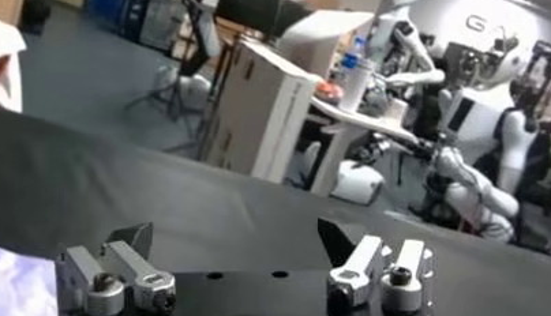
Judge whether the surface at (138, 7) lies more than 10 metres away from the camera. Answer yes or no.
no
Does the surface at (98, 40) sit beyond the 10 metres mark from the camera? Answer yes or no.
no
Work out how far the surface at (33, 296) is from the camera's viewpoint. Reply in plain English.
The depth is 0.3 metres.
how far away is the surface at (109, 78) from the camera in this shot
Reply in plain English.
3.8 metres from the camera.
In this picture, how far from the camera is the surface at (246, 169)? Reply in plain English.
1.5 metres, roughly.
